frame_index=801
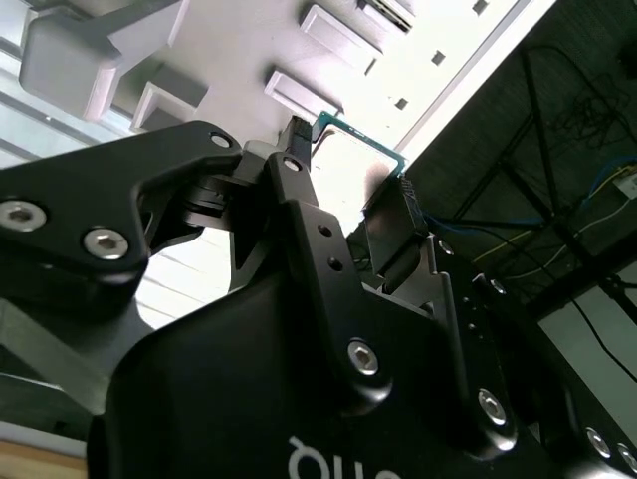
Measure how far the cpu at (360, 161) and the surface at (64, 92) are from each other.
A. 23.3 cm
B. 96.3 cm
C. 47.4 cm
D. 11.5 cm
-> D
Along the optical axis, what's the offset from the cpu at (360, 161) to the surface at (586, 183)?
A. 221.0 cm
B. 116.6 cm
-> B
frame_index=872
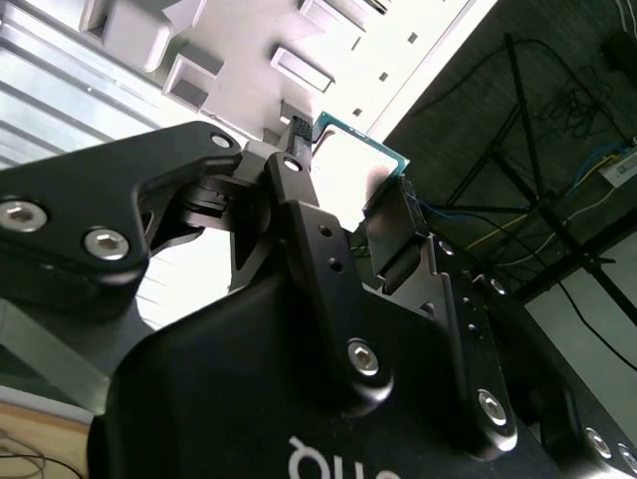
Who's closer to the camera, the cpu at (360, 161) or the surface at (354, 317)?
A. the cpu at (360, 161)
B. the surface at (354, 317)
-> B
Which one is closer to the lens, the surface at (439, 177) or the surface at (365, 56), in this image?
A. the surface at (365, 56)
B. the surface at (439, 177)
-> A
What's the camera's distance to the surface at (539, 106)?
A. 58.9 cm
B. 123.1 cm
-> B
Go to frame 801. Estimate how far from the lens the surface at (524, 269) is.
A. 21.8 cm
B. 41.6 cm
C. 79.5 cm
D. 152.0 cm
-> D
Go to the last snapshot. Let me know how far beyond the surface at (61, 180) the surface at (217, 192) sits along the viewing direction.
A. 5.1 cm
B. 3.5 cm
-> B
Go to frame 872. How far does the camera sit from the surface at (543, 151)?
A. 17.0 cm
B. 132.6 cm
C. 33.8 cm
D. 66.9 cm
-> B
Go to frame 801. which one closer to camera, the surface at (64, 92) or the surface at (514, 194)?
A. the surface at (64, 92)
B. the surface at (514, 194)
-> A
